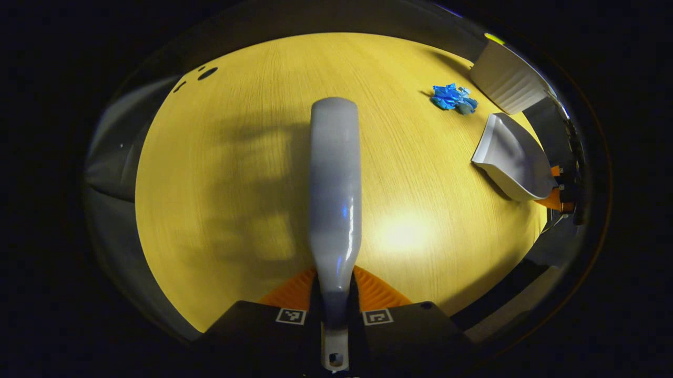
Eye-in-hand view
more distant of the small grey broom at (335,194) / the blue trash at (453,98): blue trash
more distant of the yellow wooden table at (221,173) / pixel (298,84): pixel (298,84)
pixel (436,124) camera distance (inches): 7
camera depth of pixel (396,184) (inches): 6
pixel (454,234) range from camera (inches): 6
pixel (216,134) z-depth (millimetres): 162
